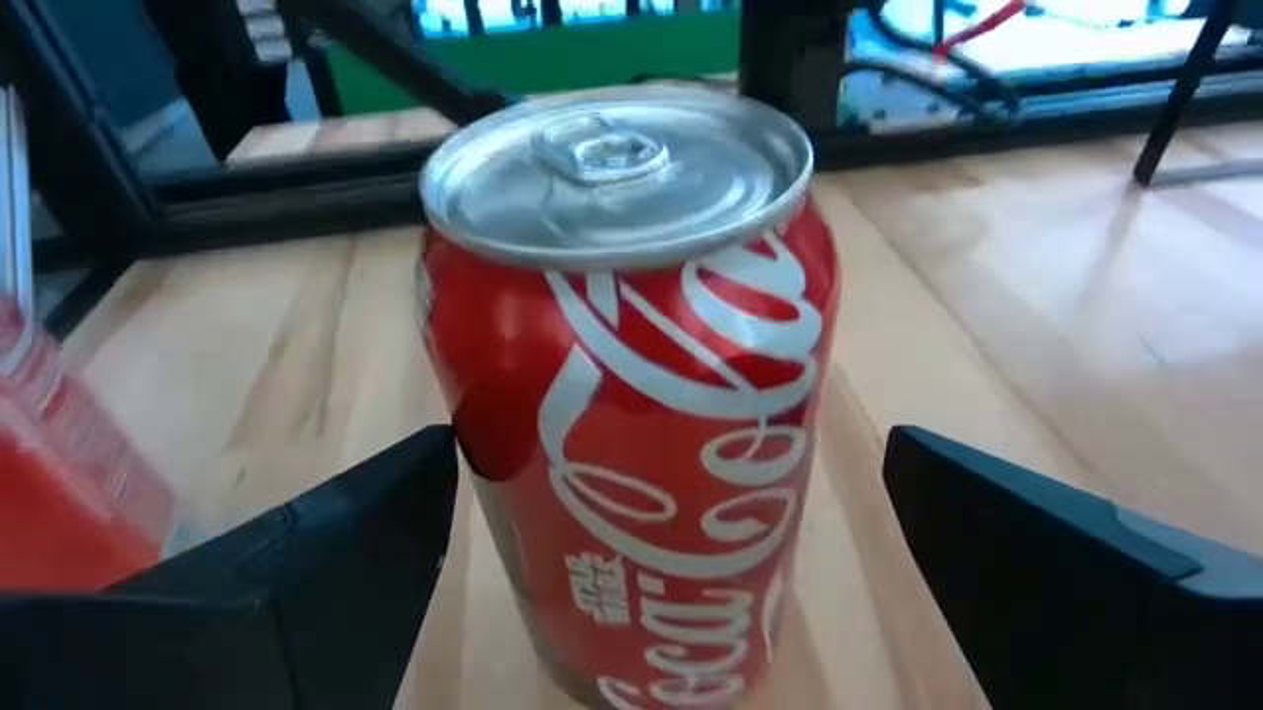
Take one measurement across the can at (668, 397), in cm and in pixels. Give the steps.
Physical size ≈ 5.0 cm
Endpoints: (446, 397), (817, 397)
Size in pixels = 817 - 446 = 371 px
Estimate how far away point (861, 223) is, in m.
0.316
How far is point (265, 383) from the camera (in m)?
0.249
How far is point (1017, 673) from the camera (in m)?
0.078
